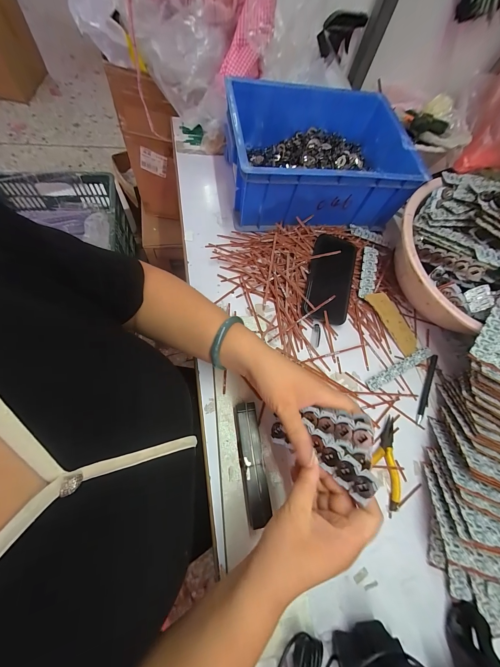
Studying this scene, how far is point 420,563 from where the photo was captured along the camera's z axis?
0.33m

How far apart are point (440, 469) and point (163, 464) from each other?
39.2 centimetres

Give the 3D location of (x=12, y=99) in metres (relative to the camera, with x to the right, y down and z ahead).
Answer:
(-1.648, -1.622, 1.734)

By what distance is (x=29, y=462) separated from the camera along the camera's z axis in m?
0.15

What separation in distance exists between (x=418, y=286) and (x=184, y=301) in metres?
0.37

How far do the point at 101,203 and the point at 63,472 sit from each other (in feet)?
4.09

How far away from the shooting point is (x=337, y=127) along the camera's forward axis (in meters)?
0.58

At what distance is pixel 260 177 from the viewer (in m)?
0.39

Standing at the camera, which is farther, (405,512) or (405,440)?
(405,440)

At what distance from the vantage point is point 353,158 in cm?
52.4

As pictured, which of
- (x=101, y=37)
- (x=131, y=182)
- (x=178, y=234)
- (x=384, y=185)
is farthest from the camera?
(x=131, y=182)

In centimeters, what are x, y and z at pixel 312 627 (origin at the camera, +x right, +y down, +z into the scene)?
(7.1, 33.4, 28.5)

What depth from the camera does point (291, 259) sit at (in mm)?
461

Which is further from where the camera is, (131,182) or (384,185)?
(131,182)

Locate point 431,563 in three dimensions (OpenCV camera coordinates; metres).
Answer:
(0.236, 0.299, 0.326)

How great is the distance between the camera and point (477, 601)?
308 millimetres

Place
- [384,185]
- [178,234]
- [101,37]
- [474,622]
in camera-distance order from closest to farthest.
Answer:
[474,622] < [384,185] < [101,37] < [178,234]

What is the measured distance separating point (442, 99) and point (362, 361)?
69.8cm

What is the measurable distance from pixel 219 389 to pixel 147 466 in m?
0.15

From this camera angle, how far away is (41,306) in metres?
0.18

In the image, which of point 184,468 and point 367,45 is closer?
point 184,468

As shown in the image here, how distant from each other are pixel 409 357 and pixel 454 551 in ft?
0.86

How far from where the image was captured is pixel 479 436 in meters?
0.33
